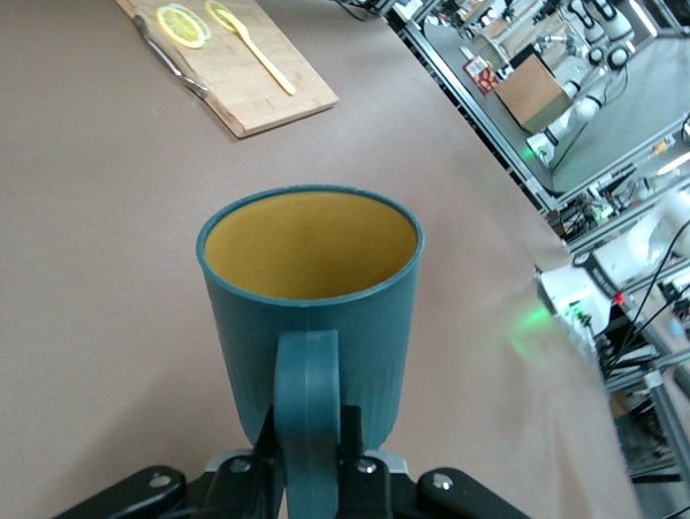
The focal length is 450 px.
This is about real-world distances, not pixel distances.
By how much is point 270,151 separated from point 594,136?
2.615 metres

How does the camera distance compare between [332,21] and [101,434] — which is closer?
[101,434]

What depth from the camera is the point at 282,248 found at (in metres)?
0.193

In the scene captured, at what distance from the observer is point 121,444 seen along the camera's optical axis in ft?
0.865

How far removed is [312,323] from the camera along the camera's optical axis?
130mm

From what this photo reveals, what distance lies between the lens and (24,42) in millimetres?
382

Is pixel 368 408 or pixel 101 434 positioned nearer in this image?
pixel 368 408

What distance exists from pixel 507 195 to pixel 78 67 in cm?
133.6

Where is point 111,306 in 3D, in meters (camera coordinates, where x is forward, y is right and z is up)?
(0.307, -0.163, -0.032)

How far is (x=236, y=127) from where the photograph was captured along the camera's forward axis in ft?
1.737

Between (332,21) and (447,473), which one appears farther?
(332,21)

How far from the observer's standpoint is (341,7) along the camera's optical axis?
50.38 inches

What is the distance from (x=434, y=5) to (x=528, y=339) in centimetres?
181.8

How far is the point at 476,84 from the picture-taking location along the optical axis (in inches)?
99.53

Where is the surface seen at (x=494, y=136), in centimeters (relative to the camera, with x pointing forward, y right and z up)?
(220.7, 73.9, 60.6)

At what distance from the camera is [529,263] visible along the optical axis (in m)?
1.210

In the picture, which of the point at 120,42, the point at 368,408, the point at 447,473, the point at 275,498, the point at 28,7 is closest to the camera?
the point at 447,473

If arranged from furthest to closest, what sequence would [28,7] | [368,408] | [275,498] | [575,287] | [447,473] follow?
[575,287]
[28,7]
[368,408]
[275,498]
[447,473]

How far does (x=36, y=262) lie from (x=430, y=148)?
0.980 metres

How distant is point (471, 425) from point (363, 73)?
0.838 meters

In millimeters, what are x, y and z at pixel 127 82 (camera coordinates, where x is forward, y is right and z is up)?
(449, -221, 180)

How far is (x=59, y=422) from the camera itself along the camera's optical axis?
0.813 feet

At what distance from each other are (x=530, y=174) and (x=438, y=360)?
76.04 inches
